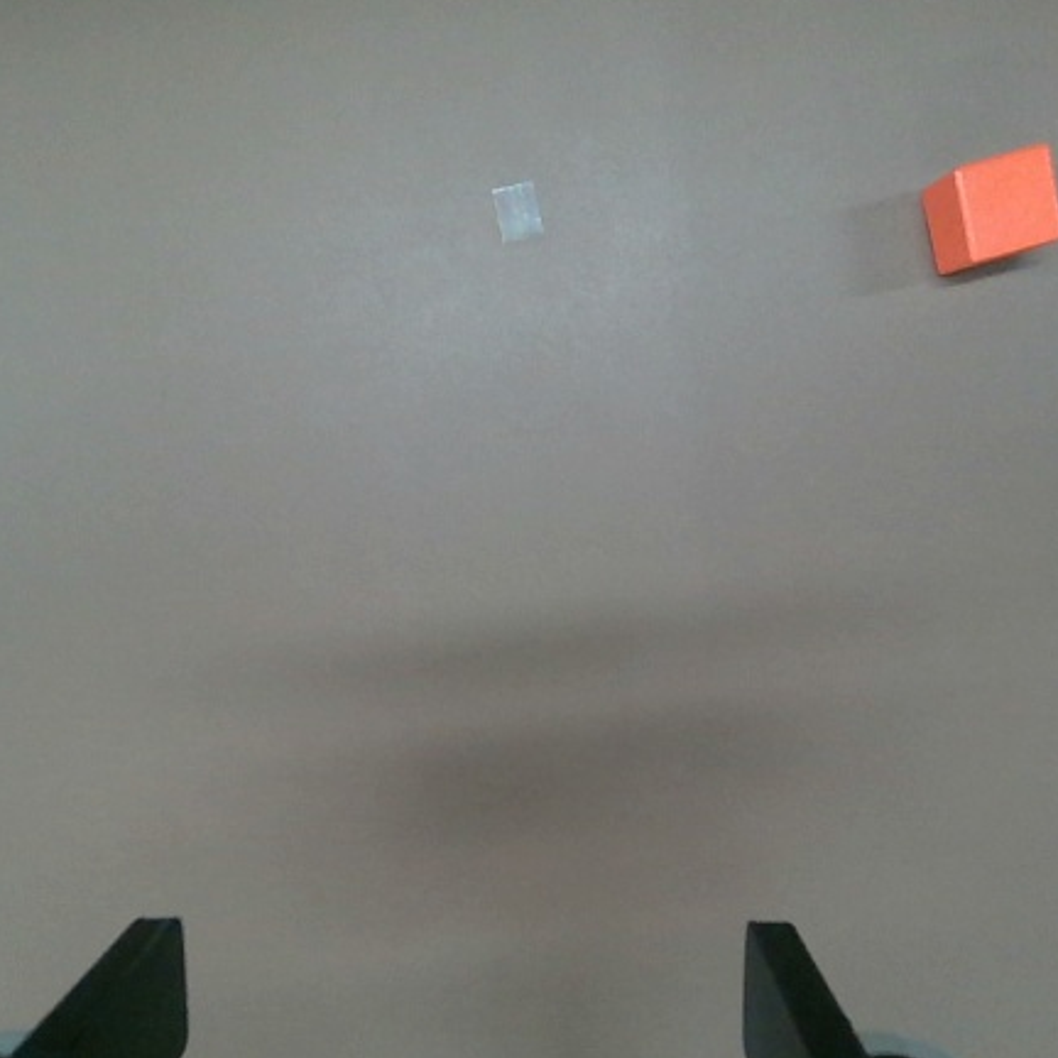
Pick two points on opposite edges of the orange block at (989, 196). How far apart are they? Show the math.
True size ≈ 5.2 cm
Opposite edges: (979, 160), (1006, 257)
Apparent size = √((1006 - 979)² + (257 - 160)²) = 101 px
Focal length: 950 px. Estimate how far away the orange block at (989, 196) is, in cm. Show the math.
Distance = focal length × true size / apparent size = 950 × 5.2 / 101 = 48.9 cm
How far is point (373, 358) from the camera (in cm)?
56.1
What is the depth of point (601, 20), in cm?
52.5
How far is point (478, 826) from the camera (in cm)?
60.9
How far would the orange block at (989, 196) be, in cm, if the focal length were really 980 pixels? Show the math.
Distance = focal length × true size / apparent size = 980 × 5.2 / 101 = 50.5 cm
